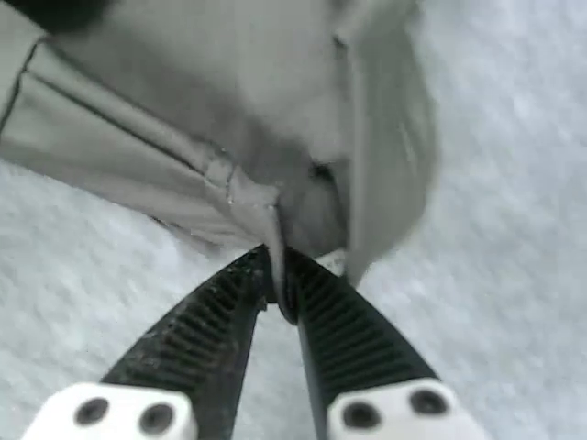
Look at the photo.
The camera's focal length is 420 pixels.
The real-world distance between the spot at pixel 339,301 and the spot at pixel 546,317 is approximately 14.3 centimetres.
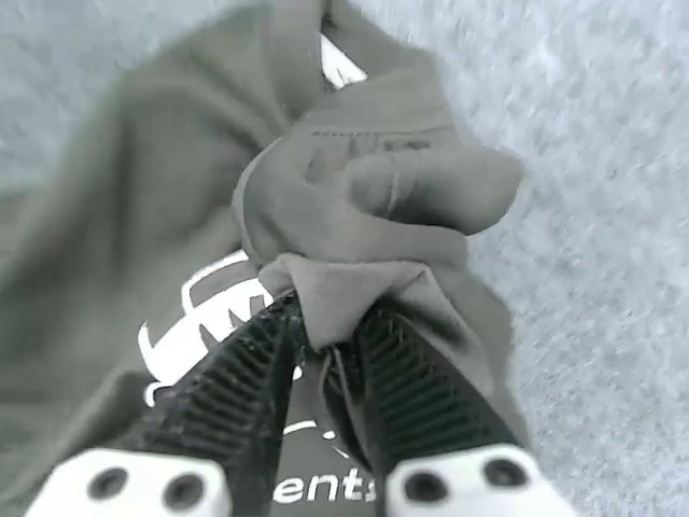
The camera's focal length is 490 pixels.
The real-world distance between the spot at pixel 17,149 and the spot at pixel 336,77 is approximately 12.3 centimetres.
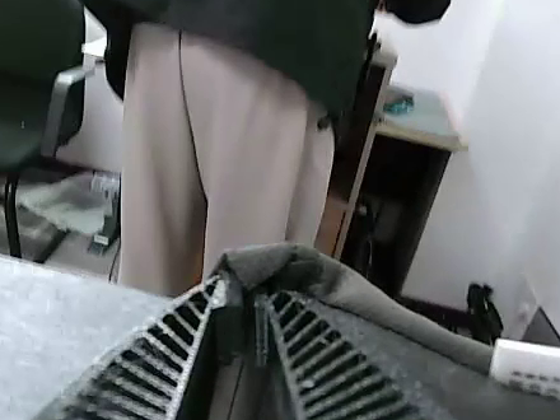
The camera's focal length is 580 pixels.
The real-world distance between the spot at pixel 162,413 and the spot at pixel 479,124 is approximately 156.1 centimetres.
